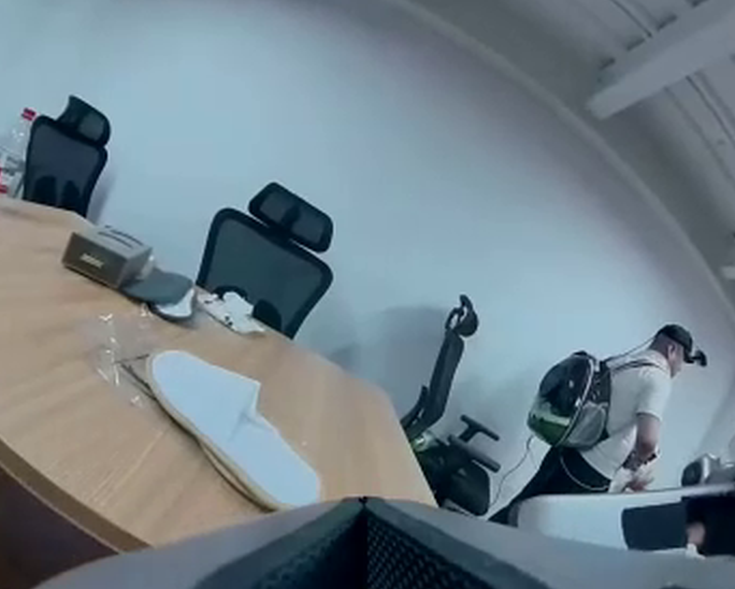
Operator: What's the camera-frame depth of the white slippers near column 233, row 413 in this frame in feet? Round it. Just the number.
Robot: 1
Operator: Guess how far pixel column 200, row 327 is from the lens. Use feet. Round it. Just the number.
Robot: 2
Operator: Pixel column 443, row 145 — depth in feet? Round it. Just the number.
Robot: 6
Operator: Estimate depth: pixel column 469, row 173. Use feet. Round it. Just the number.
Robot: 6
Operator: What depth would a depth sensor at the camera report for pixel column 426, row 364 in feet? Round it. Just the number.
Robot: 6
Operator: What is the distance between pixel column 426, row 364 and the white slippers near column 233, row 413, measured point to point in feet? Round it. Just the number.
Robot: 5
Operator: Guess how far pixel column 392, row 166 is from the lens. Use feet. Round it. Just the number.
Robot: 6
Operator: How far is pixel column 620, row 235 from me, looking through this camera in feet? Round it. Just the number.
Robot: 6
